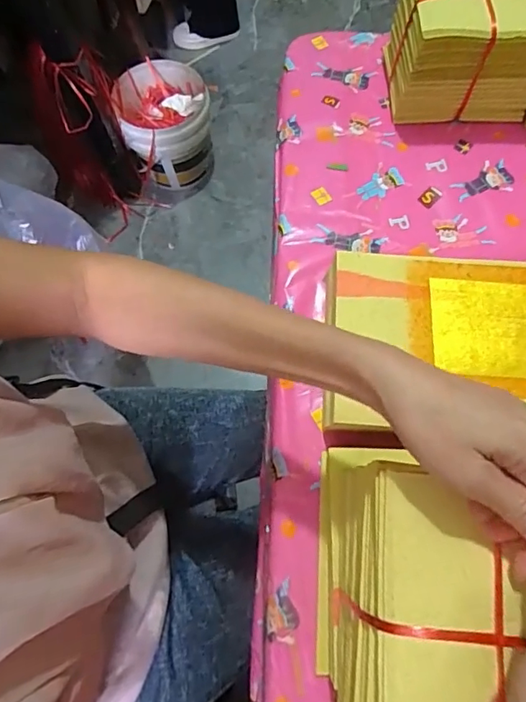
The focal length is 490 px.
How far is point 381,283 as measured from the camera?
1.475 ft

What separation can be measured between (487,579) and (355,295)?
0.785 feet

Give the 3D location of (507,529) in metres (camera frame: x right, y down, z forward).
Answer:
(0.138, 0.095, 0.289)

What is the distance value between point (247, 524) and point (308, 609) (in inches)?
8.66

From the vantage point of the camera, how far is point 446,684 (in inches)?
11.18

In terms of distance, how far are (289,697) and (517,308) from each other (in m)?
0.367

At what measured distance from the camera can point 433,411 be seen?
0.267 m

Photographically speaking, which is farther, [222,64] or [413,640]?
[222,64]

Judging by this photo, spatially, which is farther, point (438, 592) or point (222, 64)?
point (222, 64)

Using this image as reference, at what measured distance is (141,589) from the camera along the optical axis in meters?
0.503

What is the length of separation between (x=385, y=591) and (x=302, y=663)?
6.63 inches

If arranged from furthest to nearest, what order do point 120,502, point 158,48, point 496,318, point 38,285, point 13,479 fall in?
point 158,48 → point 120,502 → point 496,318 → point 38,285 → point 13,479

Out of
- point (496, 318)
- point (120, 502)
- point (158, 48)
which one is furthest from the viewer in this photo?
point (158, 48)

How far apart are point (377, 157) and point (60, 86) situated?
31.50 inches

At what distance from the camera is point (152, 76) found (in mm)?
1232

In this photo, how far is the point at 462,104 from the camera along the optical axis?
529 mm

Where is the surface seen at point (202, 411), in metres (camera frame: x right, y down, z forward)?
(-0.076, 0.068, 0.661)

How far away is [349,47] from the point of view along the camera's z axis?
58.9 centimetres

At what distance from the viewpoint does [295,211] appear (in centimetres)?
53.9

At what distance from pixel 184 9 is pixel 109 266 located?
5.097 feet

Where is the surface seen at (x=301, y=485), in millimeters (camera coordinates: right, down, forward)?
(36, 112, 460)

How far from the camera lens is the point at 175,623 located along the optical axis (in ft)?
1.810

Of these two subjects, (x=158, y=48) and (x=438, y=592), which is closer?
(x=438, y=592)
